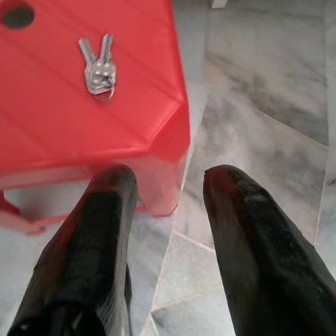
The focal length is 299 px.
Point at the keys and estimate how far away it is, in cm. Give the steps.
Location: (99, 66)
Edge pixels: (85, 70), (114, 65)
Span in the image = √((114 − 85)² + (70 − 65)²) = 29 px
Real span ≈ 2.4 cm
Depth = focal length × real span ÷ span in the image = 299 × 2.4 ÷ 29 = 24.7 cm
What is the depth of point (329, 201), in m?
0.68
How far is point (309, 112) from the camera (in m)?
0.73
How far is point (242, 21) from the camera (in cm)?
80.6
